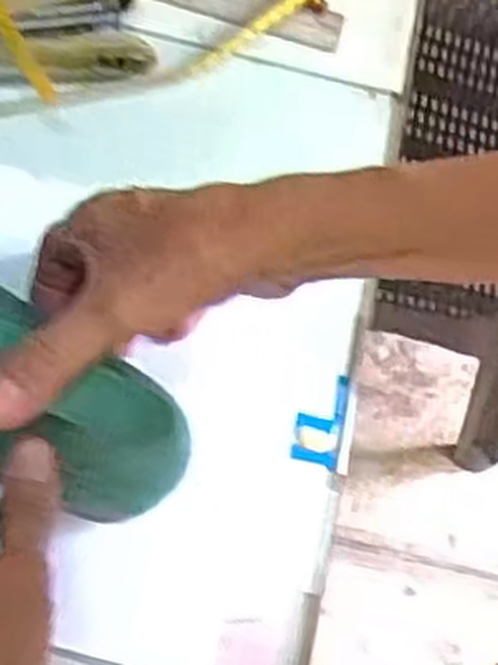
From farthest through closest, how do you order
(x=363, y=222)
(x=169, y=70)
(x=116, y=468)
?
(x=169, y=70)
(x=116, y=468)
(x=363, y=222)

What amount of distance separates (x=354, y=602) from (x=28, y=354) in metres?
0.874

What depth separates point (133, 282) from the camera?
391 millimetres

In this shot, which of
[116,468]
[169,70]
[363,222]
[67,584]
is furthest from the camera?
[169,70]

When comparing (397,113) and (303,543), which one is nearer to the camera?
(303,543)

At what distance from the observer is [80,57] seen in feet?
1.763

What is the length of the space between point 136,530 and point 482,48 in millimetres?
659

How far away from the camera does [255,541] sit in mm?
493

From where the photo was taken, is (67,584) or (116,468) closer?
(116,468)

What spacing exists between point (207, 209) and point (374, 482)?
2.935ft

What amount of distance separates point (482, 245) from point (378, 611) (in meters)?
0.892

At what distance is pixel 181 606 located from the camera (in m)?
0.477

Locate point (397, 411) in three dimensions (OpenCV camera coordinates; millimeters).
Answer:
(185, 98, 1261)

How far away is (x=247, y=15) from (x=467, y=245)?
27.6cm

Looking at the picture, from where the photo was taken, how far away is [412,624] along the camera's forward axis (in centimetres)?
118.7

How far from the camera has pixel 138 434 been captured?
1.342 feet

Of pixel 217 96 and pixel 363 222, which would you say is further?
pixel 217 96

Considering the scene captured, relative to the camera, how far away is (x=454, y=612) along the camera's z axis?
1.203 metres

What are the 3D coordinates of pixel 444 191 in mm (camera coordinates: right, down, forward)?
(71, -51, 365)

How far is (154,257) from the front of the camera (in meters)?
0.389

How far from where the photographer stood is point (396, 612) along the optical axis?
1.190 m

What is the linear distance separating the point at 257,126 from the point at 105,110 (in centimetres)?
8.5

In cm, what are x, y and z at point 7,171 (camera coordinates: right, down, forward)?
(-12.4, -8.3, 52.7)
